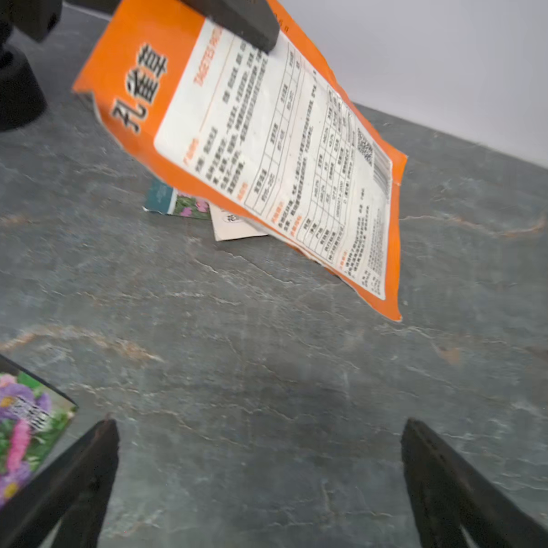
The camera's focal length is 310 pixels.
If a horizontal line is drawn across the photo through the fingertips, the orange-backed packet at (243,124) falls above it.
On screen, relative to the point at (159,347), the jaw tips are lower.
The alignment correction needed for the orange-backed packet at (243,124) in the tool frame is 0.6 centimeters to the left and 8.1 centimeters up.
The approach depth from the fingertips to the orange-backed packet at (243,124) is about 6.7 centimeters.
